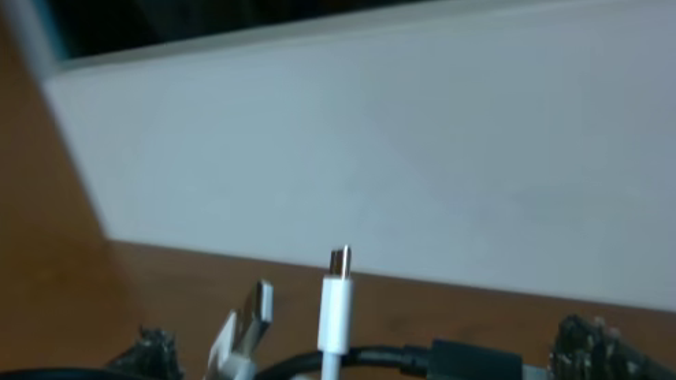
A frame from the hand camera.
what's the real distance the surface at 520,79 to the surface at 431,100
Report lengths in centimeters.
10.5 centimeters
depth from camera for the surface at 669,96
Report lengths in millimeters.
432 millimeters
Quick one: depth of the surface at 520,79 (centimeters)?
49.0 centimeters
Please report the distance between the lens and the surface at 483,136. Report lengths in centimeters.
53.3 centimeters
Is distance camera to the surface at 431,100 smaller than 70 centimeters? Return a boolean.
true
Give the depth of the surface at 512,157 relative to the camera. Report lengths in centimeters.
52.7 centimeters
